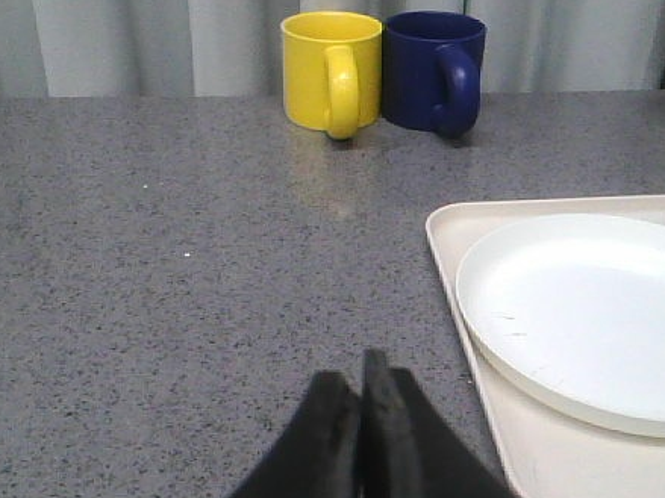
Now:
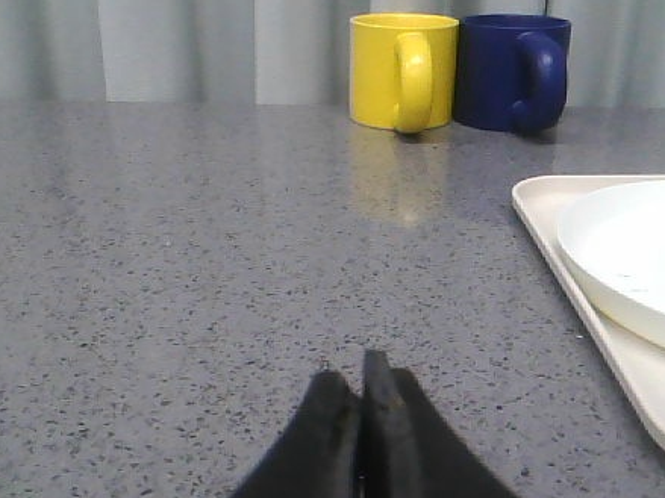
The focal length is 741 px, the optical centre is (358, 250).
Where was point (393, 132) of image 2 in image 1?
[325, 135]
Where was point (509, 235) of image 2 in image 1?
[422, 267]
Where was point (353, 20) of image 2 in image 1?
[284, 26]
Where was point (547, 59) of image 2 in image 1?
[461, 74]
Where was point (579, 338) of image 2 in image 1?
[469, 383]
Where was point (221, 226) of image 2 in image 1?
[174, 267]
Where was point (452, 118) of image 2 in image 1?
[379, 115]
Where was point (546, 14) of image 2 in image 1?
[465, 11]
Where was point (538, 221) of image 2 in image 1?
[445, 258]
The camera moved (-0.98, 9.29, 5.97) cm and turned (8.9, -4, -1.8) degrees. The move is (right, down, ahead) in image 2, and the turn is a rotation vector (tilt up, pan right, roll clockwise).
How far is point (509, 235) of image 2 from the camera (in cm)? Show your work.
Match in image 1: (422, 267)
Lens distortion: small
With the camera's turn undone = (422, 267) rotated by (-8.9, 4, 1.8) degrees = (474, 387)
Shift in y = 387 − 235 = 152 px
Pixels from centre = 387 − 250 = 137 px
Depth = (focal length × move down − pixels from centre × move ahead) ÷ shift = (741 × 9.29 − 137 × 5.97) ÷ 152 = (6883.89 − 817.89) ÷ 152 = 6066 ÷ 152 = 39.9 cm
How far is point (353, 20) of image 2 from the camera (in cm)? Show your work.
Match in image 1: (284, 26)
Lens distortion: small
With the camera's turn undone = (284, 26) rotated by (-8.9, 4, 1.8) degrees = (343, 146)
Shift in y = 146 − 20 = 126 px
Pixels from centre = 146 − 250 = -104 px
Depth = (focal length × move down − pixels from centre × move ahead) ÷ shift = (741 × 9.29 − (-104) × 5.97) ÷ 126 = (6883.89 − (-620.88)) ÷ 126 = 7504.77 ÷ 126 = 59.6 cm
